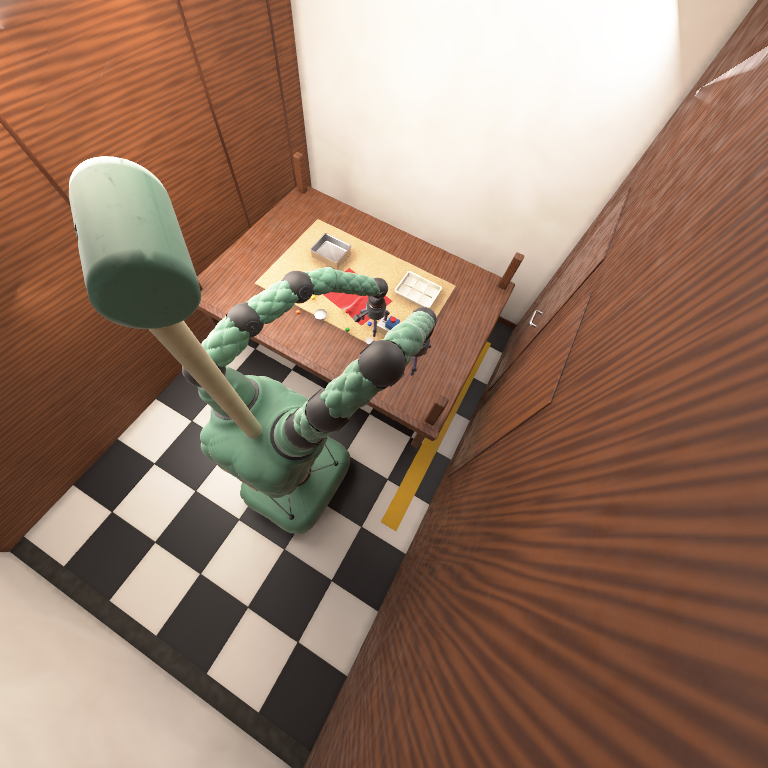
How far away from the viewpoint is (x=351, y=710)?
48.14 inches

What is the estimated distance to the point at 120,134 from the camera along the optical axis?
129.9 cm

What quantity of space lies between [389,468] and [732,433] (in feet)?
5.998

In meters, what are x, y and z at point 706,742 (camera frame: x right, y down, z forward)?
(0.220, 0.244, 0.237)

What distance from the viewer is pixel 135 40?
120.3cm

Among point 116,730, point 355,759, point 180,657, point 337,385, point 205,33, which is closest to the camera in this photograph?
point 337,385

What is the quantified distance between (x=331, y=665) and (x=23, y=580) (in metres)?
1.489

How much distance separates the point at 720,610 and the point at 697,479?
0.129 meters

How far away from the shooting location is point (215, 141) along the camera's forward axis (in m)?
1.657

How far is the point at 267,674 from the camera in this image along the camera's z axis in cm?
163.1

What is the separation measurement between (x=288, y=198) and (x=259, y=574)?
6.788 ft

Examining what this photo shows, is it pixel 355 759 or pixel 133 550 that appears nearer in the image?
pixel 355 759

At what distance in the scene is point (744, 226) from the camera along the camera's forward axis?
50.5cm

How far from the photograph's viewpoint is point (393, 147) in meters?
1.969

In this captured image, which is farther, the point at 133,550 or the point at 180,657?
the point at 133,550

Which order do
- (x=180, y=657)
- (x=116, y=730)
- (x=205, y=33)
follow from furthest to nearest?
1. (x=180, y=657)
2. (x=205, y=33)
3. (x=116, y=730)

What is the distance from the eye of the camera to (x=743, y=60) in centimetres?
87.9

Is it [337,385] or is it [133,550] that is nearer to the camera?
[337,385]

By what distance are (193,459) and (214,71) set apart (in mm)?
1894

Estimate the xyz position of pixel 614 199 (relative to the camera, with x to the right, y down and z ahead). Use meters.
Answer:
(1.012, -0.810, 1.524)

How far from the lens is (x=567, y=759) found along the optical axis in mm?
329

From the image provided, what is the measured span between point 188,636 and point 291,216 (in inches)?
86.92

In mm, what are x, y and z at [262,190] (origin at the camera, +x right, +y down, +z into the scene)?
(-730, -1163, 2086)
